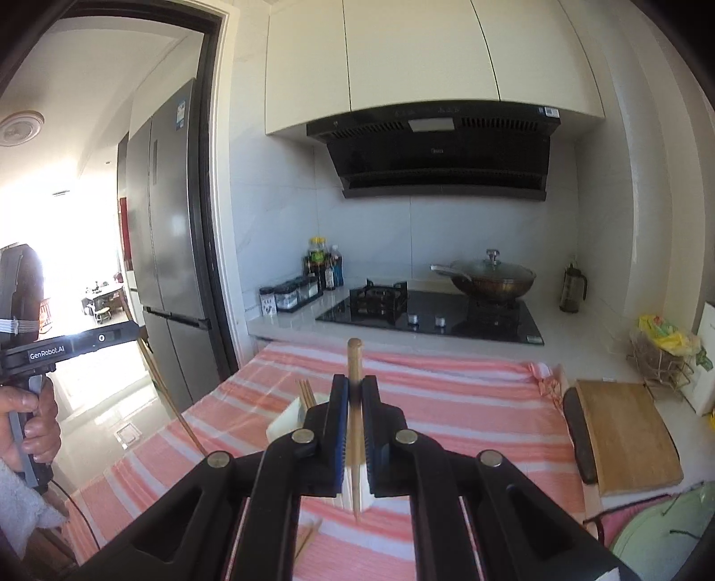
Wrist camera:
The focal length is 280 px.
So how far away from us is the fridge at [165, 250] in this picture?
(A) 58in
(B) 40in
B
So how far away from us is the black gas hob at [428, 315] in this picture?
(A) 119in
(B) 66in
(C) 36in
C
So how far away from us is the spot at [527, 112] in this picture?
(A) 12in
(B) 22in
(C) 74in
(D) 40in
B
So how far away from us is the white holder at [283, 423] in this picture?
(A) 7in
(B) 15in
B
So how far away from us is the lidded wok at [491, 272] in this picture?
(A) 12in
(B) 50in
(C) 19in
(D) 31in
D
